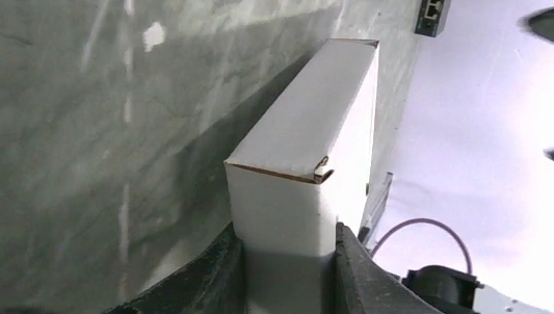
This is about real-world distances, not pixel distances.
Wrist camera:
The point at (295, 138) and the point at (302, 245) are 0.029 m apart.
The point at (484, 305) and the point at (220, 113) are 0.422 m apart.
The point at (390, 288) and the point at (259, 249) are 0.045 m apart.
